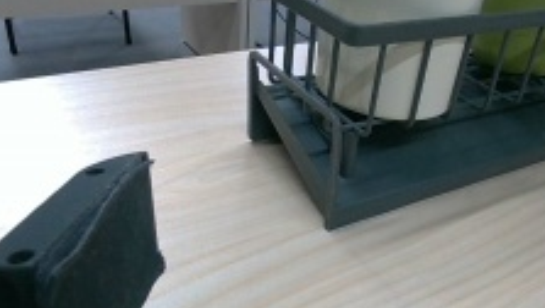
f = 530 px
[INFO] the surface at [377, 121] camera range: 265 millimeters
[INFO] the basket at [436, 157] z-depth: 294 millimeters
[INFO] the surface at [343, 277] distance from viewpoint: 237 millimeters
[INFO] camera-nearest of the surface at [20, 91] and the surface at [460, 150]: the surface at [460, 150]
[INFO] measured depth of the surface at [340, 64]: 257 millimeters
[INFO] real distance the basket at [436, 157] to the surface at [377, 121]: 52 millimeters
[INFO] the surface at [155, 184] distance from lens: 292 millimeters
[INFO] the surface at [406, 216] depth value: 277 millimeters
